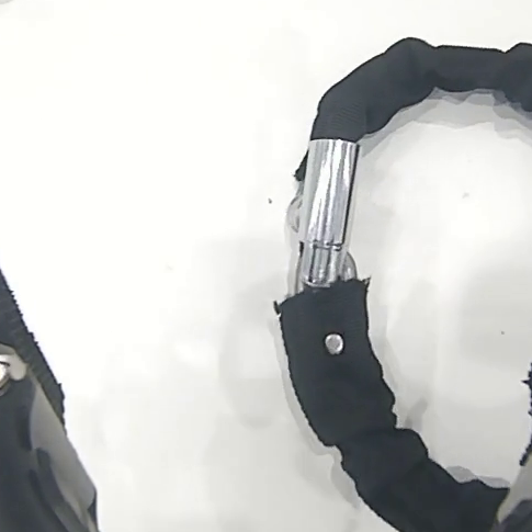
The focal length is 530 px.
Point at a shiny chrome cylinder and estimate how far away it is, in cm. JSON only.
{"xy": [330, 163], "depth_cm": 18.1}
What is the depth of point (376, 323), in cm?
19.6
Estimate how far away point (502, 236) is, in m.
0.203
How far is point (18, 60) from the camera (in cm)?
25.3
